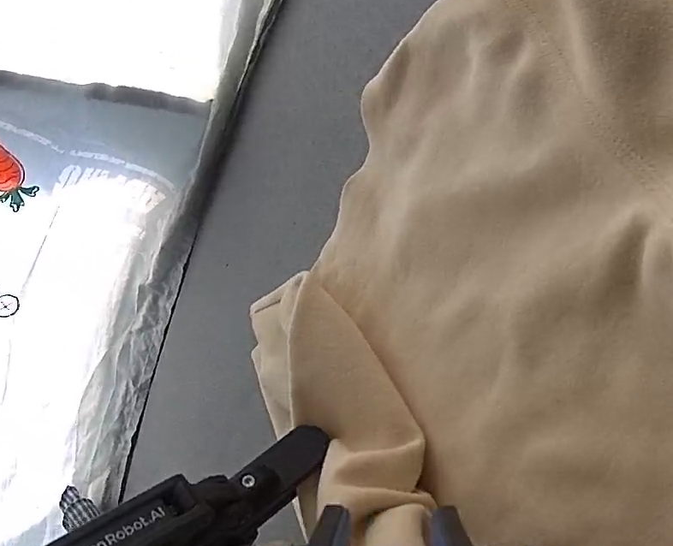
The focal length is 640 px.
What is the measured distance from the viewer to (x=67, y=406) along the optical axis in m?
0.64

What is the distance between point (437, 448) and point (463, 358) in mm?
34

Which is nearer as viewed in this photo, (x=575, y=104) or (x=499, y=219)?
(x=575, y=104)

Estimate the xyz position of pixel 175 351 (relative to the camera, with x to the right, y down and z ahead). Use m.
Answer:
(-0.136, 0.063, 0.527)

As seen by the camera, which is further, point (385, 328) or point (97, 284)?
point (97, 284)

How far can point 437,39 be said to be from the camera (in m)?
0.24

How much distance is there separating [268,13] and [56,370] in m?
0.40

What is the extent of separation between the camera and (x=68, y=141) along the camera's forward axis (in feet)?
1.43

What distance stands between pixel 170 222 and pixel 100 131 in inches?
3.84

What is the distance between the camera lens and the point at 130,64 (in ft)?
1.35

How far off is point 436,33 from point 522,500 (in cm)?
17.4

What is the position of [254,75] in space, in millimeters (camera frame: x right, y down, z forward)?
(-58, -139, 433)

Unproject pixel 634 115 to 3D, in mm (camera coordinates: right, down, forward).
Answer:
(79, -45, 157)

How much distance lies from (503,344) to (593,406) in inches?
1.57

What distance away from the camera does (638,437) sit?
0.489 feet

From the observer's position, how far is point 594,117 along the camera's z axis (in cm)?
17.0

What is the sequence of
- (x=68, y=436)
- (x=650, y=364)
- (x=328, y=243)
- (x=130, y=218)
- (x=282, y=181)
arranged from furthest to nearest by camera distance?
(x=68, y=436) → (x=130, y=218) → (x=282, y=181) → (x=328, y=243) → (x=650, y=364)

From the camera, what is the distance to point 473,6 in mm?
218

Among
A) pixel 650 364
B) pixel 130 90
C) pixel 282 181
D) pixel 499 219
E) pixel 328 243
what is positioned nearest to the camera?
pixel 650 364

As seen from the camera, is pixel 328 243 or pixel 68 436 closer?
pixel 328 243

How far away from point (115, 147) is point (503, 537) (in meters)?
0.39

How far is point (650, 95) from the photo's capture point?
15.4cm

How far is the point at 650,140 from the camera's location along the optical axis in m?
0.15
